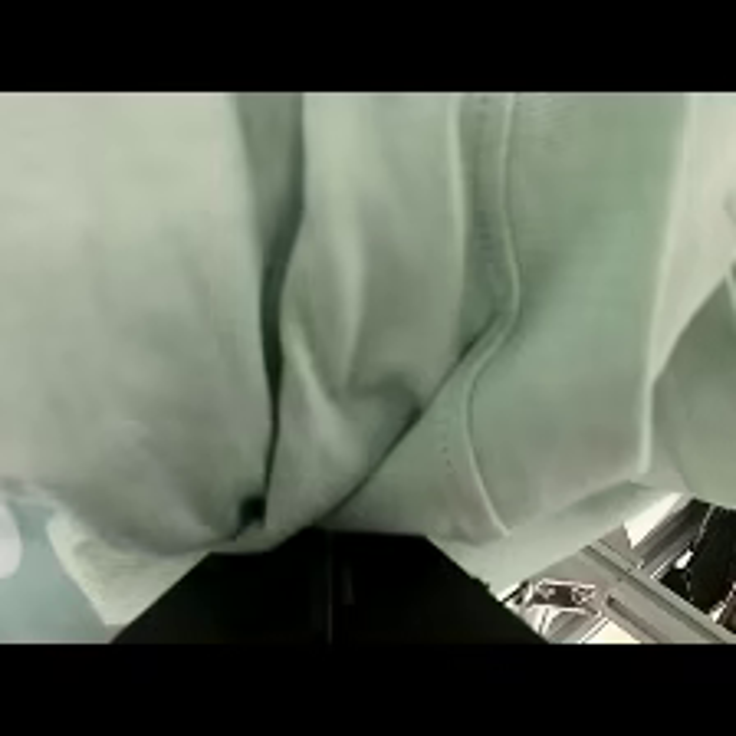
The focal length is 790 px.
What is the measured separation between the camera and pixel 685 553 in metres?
0.589

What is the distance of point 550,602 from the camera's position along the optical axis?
37.0cm

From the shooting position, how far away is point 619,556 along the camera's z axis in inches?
14.10

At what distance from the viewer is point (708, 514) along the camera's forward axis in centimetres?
58.4

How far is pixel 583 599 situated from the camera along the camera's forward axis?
36.4 centimetres

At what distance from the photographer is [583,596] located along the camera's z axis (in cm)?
36.3

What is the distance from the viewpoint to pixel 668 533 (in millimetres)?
551
